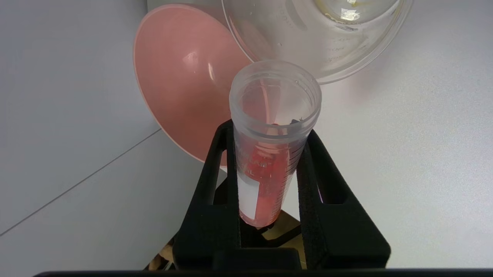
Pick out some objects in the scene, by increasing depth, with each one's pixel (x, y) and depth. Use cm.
- clear glass bowl: [332, 40], 20.7 cm
- pink bowl: [186, 62], 26.8 cm

